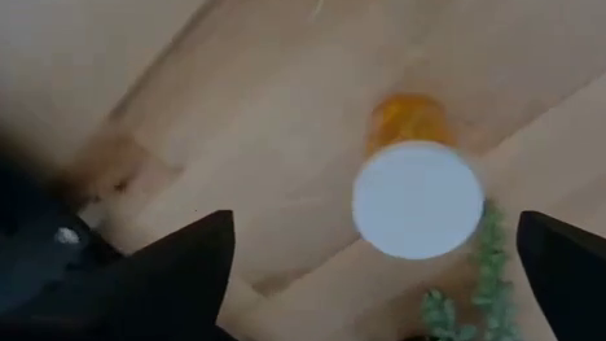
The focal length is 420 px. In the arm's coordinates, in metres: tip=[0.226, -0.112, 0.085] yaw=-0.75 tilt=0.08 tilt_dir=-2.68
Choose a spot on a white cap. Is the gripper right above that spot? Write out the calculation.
White cap: pixel (417, 191)
Where the gripper would land: (377, 167)
Error right in the picture: about 0.014 m
Error up in the picture: about -0.009 m
Picture right, in the arm's axes = (cos(yaw), sin(yaw)) = (cos(-0.75), sin(-0.75)) = (0.732, -0.682)
Picture up, in the arm's axes = (-sin(yaw), cos(yaw)) = (0.682, 0.732)
Move = error right * picture right + error up * picture up = 0.014 * (0.732, -0.682) + (-0.009) * (0.682, 0.732) = (0.004, -0.016) m
New position = tip + move = (0.226, -0.112) + (0.004, -0.016) = (0.230, -0.128) m
Length of the move = sqrt(0.004^2 + (-0.016)^2) = 0.016 m
Lined up (within 0.02 m)? 0.016 < 0.02, so yes
